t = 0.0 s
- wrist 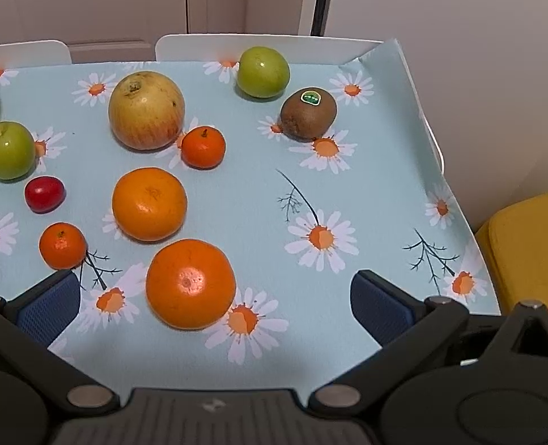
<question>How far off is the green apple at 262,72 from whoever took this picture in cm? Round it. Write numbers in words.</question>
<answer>Forty-one centimetres</answer>
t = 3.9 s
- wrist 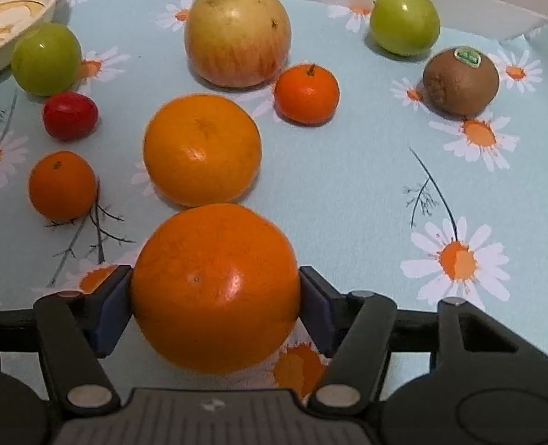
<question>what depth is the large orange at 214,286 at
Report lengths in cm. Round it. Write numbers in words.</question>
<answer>Eleven centimetres</answer>
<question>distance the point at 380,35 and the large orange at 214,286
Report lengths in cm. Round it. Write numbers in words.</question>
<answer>Twenty-five centimetres</answer>
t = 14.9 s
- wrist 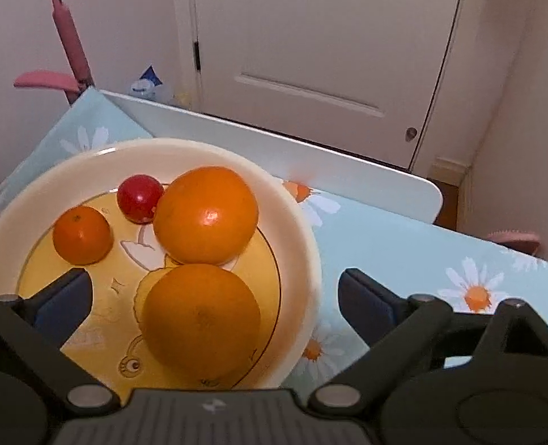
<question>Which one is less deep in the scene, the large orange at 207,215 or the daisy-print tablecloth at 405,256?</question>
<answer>The large orange</answer>
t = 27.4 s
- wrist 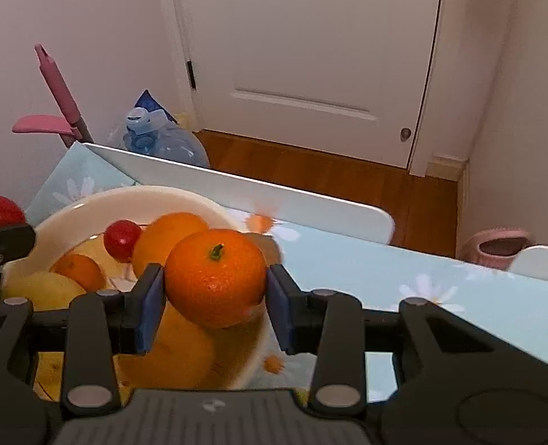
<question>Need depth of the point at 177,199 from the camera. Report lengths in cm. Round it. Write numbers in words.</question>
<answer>Thirty-one centimetres</answer>
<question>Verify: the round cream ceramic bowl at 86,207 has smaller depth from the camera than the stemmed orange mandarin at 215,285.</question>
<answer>No</answer>
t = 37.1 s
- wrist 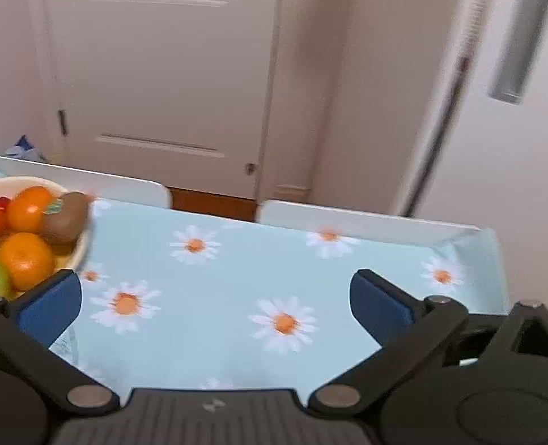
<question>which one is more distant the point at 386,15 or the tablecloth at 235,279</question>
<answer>The point at 386,15</answer>
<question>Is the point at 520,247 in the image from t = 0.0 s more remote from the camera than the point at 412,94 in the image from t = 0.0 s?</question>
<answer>Yes</answer>
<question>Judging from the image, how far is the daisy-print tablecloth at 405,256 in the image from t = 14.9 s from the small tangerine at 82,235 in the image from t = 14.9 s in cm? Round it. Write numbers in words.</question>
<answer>Twenty centimetres</answer>
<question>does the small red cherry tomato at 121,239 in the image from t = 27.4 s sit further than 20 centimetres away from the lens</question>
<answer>Yes</answer>
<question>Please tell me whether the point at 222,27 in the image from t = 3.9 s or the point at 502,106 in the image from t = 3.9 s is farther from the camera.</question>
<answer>The point at 502,106 in the image from t = 3.9 s</answer>
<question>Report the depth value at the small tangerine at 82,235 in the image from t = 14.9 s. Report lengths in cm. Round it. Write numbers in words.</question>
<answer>Twenty-three centimetres</answer>
